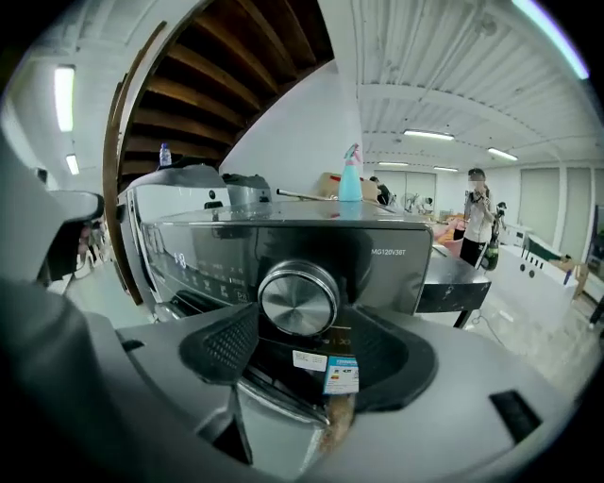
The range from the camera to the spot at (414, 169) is 4597 mm.
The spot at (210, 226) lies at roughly 136 mm from the camera.
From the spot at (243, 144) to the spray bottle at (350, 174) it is 1670 mm.
